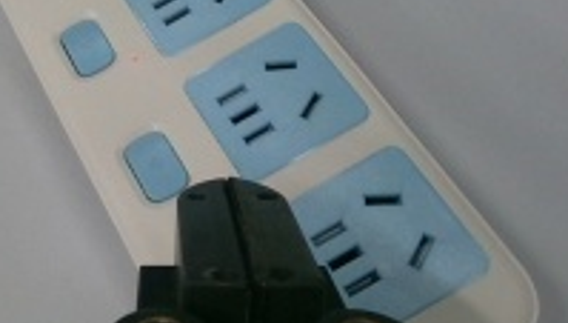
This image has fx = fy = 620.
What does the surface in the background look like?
It is a plain, smooth-looking grey surface.
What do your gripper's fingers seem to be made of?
They seem to be made of black plastic or a similar dark material.
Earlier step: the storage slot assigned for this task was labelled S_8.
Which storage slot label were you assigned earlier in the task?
The assigned storage slot was labelled S_8.
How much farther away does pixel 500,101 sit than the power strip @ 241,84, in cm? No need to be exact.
3cm.
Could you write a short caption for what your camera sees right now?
A black gripper hovers over a white power strip with light blue socket panels.
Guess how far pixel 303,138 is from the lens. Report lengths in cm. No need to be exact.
15cm.
